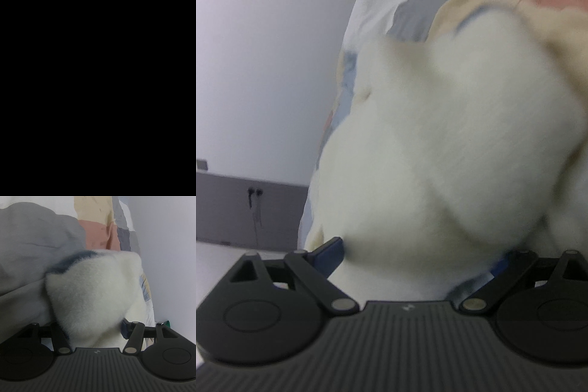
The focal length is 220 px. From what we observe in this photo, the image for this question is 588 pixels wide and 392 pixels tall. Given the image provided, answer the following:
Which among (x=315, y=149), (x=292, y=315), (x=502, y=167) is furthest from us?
(x=315, y=149)

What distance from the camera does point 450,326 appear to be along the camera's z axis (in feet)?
0.16

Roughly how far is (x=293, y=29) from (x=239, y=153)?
870 millimetres

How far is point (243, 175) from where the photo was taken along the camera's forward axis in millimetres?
1409

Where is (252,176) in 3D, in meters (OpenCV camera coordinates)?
(-1.038, -0.140, 1.443)

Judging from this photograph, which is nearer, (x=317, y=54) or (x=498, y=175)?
(x=498, y=175)

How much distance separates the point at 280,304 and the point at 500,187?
0.09 m

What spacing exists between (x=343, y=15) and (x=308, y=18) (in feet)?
0.57

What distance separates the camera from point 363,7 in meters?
0.36

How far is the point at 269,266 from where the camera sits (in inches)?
3.18

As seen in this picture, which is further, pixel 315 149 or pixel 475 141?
pixel 315 149

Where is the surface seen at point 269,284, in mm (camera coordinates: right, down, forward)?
(-42, 29, 64)

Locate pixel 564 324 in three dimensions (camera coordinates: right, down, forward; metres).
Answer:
(0.045, 0.035, 0.039)

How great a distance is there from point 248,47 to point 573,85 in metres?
1.31

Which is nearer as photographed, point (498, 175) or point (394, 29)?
point (498, 175)

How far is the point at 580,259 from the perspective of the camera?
0.221 ft

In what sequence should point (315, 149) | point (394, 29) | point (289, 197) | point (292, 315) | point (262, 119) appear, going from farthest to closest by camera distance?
1. point (289, 197)
2. point (315, 149)
3. point (262, 119)
4. point (394, 29)
5. point (292, 315)

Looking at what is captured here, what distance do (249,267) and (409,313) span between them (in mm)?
67

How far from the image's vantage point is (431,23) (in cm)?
22.6

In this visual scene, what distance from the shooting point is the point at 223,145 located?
116.8 centimetres

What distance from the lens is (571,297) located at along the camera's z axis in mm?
48

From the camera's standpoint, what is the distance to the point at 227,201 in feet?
5.06

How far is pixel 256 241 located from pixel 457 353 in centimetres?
246.0
